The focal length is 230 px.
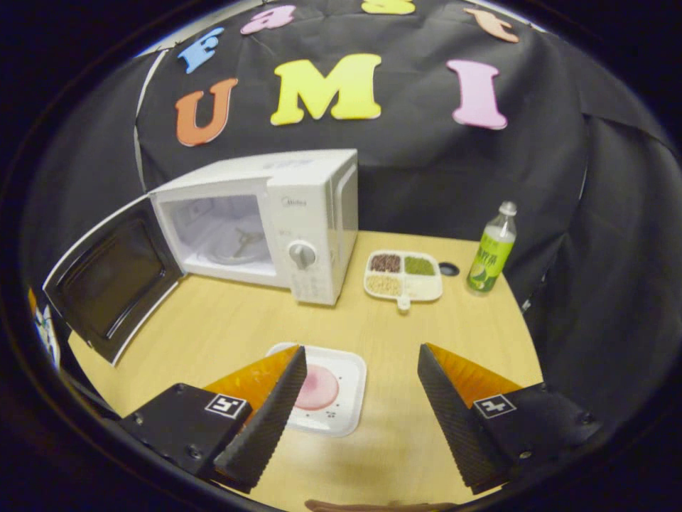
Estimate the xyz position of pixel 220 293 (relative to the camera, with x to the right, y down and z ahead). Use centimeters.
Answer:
(-27.4, 9.3, 45.6)

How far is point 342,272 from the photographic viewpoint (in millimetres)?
442

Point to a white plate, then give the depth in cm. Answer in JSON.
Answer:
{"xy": [325, 387], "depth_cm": 25.8}

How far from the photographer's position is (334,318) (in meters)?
0.394

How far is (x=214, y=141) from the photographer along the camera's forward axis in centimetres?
62.2

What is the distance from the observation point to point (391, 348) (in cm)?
32.9

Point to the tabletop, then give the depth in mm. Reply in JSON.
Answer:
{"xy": [389, 334], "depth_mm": 354}

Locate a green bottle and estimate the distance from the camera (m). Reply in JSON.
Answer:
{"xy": [491, 250], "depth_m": 0.348}

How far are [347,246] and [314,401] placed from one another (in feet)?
1.098

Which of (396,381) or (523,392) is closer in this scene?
(523,392)

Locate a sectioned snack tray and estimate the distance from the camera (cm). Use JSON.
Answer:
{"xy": [403, 276], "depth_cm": 47.2}

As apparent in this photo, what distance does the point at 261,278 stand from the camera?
43.7cm

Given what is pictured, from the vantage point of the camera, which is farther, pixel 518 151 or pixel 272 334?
pixel 518 151

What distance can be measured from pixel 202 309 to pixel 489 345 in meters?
0.571

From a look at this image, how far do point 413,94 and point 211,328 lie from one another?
0.798 metres

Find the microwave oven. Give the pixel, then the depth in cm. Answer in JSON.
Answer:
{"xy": [268, 213], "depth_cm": 33.0}

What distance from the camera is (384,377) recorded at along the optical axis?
0.926 feet

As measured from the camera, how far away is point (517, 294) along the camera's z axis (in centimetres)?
75.2

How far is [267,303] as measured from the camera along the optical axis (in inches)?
16.97

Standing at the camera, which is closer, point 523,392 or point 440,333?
point 523,392

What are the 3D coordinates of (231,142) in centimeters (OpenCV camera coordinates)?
(-38.3, -44.2, 62.5)

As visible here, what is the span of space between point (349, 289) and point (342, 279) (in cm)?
3.8
